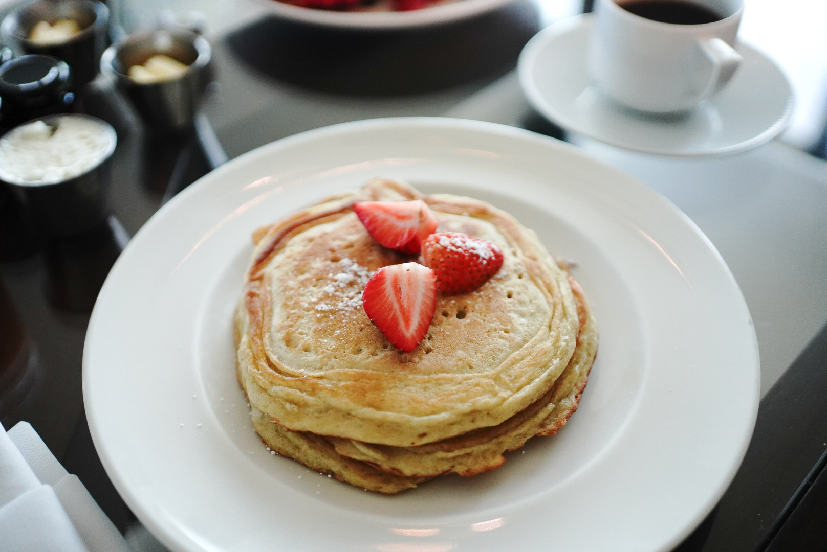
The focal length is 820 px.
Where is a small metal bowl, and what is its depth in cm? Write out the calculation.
Position in the image: (163, 92)
Opposite edges: (120, 41), (199, 105)
Span in pixels = sqrt((199 - 120)^2 + (105 - 41)^2) = 102 px
True span: about 5.9 cm
Distance from the camera = focal length * true span / span in pixels = 820 * 5.9 / 102 = 47.4 cm
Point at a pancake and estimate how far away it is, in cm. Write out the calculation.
Position in the image: (427, 388)
Opposite edges: (236, 338), (590, 360)
Span in pixels = sqrt((590 - 236)^2 + (360 - 338)^2) = 355 px
True span: about 14.5 cm
Distance from the camera = focal length * true span / span in pixels = 820 * 14.5 / 355 = 33.5 cm
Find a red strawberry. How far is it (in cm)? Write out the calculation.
Position in the image: (401, 302)
Opposite edges: (401, 265), (403, 351)
Span in pixels = sqrt((403 - 401)^2 + (351 - 265)^2) = 86 px
True span: about 3.5 cm
Distance from the camera = focal length * true span / span in pixels = 820 * 3.5 / 86 = 33.4 cm
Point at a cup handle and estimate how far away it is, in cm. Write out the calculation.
Position in the image: (719, 63)
Opposite edges: (717, 91), (719, 39)
Span in pixels = sqrt((719 - 717)^2 + (91 - 39)^2) = 52 px
True span: about 2.7 cm
Distance from the camera = focal length * true span / span in pixels = 820 * 2.7 / 52 = 42.6 cm
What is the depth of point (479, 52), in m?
0.55
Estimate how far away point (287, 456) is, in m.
0.33
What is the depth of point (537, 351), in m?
0.33
